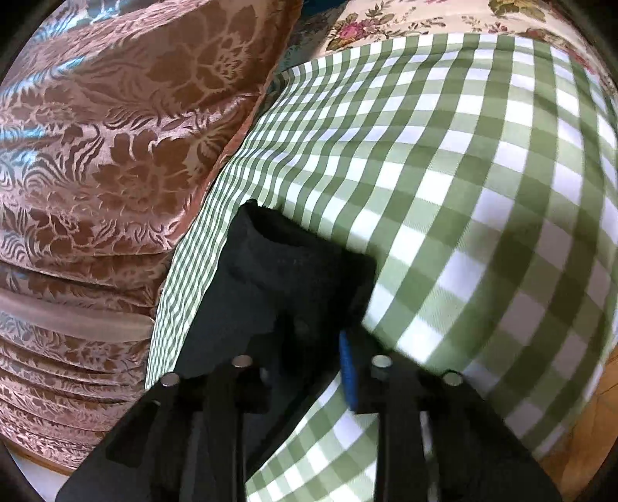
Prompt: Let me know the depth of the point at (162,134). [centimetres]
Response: Measured from the camera, the point at (162,134) is 27.1 centimetres away.

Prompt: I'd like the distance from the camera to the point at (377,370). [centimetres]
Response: Looking through the camera, the point at (377,370) is about 7.5 centimetres away.

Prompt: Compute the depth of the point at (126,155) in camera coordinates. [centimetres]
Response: The distance from the camera to the point at (126,155) is 25.2 centimetres.

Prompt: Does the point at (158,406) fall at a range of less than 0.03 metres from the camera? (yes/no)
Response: no

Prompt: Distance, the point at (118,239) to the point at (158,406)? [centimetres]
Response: Going straight from the point at (118,239) to the point at (158,406) covers 45.9 centimetres.

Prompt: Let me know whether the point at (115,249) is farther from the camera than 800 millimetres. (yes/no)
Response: no

